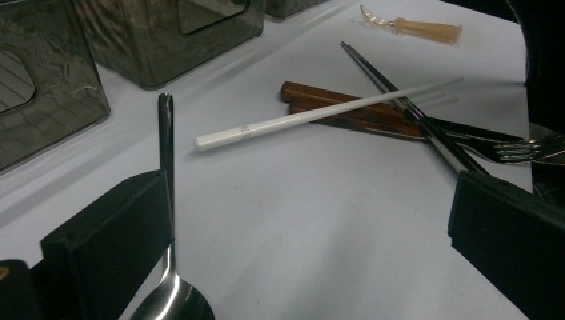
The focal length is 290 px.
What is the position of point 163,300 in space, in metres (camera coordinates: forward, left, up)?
(0.121, 0.050, -0.059)

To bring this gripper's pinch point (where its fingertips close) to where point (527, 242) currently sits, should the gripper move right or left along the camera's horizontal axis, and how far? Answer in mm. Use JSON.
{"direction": "right", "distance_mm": 43}

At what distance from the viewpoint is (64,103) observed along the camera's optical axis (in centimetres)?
16.2

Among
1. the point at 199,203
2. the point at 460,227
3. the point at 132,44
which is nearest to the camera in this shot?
the point at 460,227

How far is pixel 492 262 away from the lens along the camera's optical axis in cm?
7.0

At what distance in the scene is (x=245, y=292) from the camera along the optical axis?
13.0 cm

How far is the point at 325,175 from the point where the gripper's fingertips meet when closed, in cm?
7.3

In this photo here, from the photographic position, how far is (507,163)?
213 millimetres

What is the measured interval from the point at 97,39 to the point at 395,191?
233 millimetres

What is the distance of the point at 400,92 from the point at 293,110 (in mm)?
99

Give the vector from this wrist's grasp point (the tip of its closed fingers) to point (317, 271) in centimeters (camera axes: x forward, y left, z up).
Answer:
(2.7, -0.8, -4.7)

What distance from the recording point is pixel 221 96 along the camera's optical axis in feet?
0.733

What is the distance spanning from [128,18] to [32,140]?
0.295ft

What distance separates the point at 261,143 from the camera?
0.640 ft

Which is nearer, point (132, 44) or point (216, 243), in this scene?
point (216, 243)

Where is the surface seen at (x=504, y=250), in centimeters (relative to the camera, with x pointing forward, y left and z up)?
(6.7, -5.1, -2.1)

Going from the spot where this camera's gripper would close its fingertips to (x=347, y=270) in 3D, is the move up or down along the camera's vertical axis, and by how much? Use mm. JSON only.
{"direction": "down", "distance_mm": 47}

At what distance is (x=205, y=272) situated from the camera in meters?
0.133

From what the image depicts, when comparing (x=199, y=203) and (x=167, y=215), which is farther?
(x=199, y=203)

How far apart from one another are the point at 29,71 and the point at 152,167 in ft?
0.240

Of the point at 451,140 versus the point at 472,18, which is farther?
the point at 472,18

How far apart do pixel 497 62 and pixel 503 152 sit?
19.2cm

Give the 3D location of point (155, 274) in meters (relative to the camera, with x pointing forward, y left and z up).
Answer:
(0.129, 0.057, -0.051)

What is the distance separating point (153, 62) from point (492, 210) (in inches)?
8.32

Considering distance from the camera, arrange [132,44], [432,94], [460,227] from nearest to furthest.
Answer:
[460,227] → [132,44] → [432,94]

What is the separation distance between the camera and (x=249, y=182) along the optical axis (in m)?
0.172

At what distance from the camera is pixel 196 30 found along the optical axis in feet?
0.724
